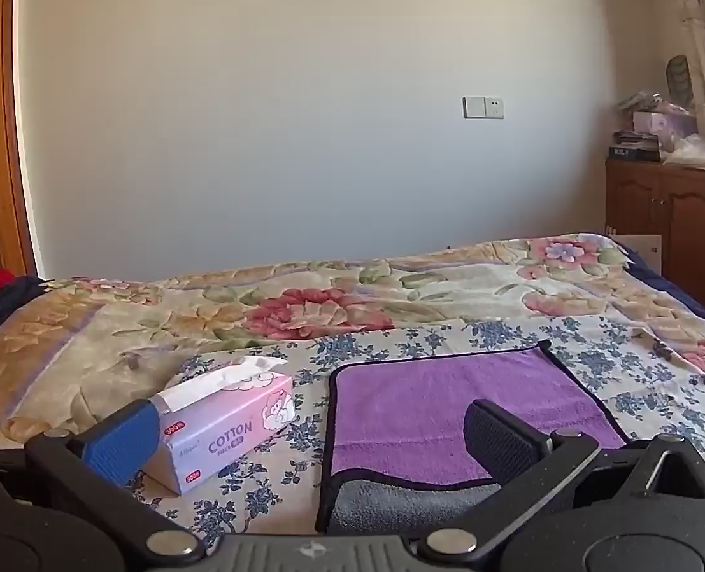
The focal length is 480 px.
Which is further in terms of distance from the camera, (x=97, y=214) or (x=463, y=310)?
(x=97, y=214)

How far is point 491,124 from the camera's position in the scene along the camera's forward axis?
5.877ft

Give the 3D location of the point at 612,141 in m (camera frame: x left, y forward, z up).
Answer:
(-1.173, 1.828, 0.643)

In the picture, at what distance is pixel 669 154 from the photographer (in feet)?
4.704

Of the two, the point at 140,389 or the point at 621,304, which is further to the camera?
the point at 621,304

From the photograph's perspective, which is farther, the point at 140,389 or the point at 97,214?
the point at 97,214

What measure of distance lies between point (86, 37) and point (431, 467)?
2012 mm

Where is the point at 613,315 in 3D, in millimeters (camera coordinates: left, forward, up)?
(-460, 743, -49)

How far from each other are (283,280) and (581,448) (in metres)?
0.972

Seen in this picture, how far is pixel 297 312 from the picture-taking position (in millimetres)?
881

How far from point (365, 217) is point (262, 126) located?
1.765 ft

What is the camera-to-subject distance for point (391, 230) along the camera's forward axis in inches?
74.17

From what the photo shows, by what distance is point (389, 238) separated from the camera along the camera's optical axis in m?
1.892

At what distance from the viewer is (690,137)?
1.414 metres

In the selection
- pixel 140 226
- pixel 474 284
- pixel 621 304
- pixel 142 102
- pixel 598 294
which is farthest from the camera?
pixel 140 226

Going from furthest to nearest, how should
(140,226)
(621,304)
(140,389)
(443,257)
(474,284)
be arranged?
1. (140,226)
2. (443,257)
3. (474,284)
4. (621,304)
5. (140,389)

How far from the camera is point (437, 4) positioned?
5.376 ft

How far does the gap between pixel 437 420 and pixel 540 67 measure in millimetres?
1795

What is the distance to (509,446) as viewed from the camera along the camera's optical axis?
10.9 cm

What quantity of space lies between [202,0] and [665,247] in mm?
2014

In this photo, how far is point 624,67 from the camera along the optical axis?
1739mm

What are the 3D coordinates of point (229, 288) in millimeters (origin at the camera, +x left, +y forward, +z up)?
(269, 1020, -5)

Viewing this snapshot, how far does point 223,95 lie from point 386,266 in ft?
3.519
